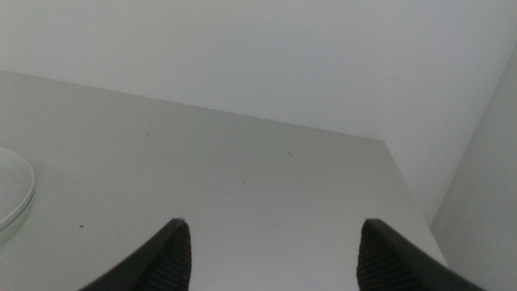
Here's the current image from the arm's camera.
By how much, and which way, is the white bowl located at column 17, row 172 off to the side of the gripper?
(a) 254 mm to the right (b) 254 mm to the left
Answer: (b)
